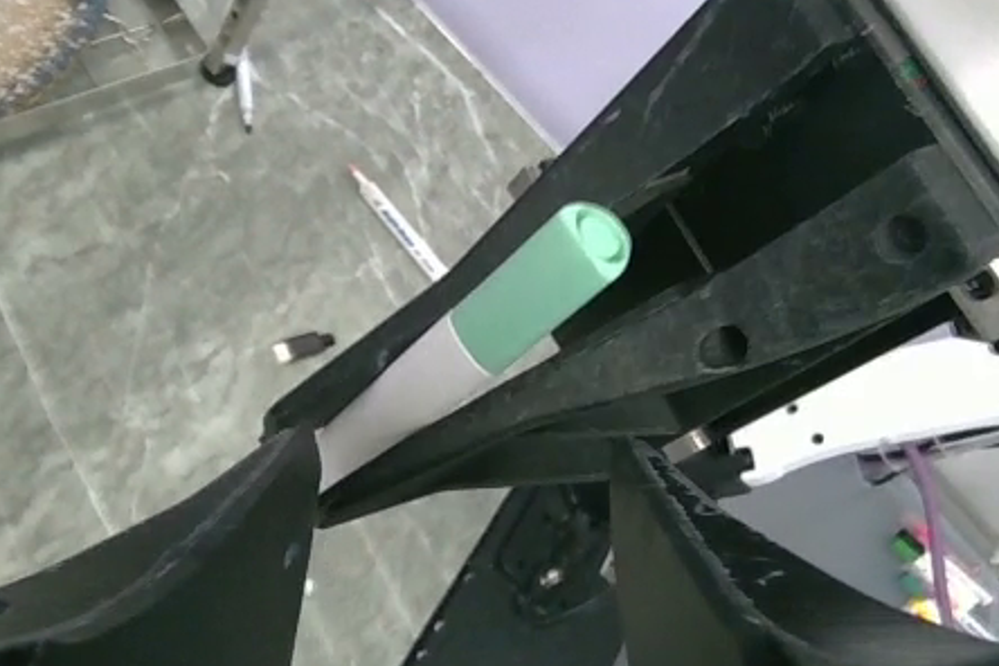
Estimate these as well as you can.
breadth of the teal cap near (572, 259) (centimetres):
1.2
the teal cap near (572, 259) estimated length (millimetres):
31
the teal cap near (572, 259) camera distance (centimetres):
12.3
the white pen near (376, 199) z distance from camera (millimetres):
620
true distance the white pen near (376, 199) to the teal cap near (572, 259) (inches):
20.3
